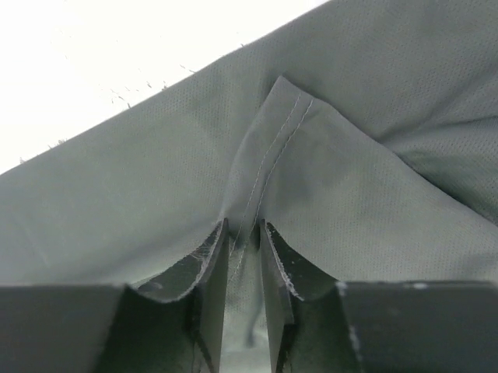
Q: The grey cloth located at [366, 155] sideways from the fingers: how far?
A: right by 6 centimeters
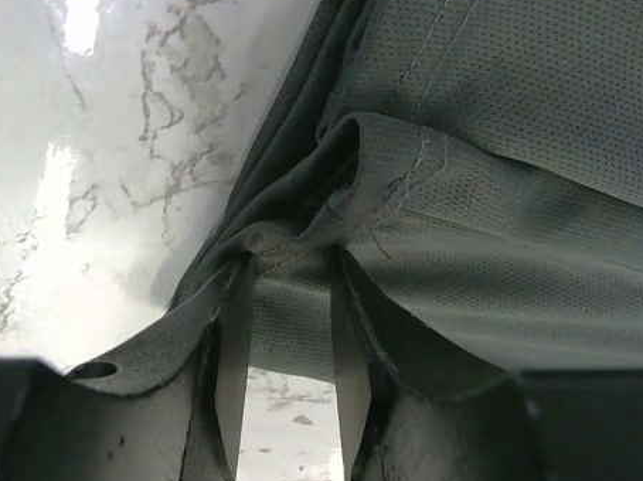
Q: The grey cloth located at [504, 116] sideways from the fingers: how far?
A: right by 5 centimeters
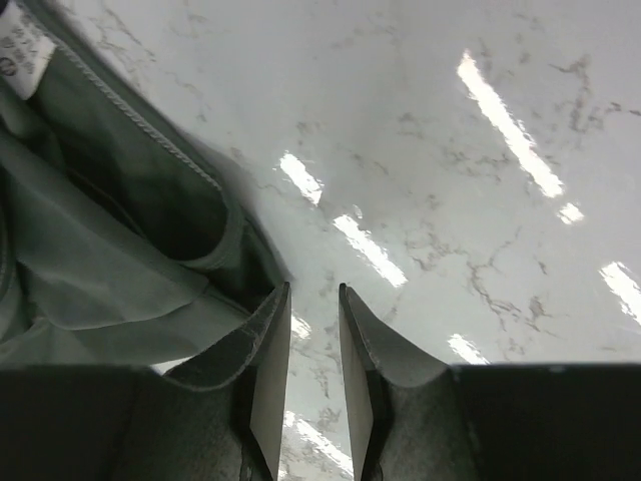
Q: The white label sideways from the fingers: how far?
A: left by 11 centimeters
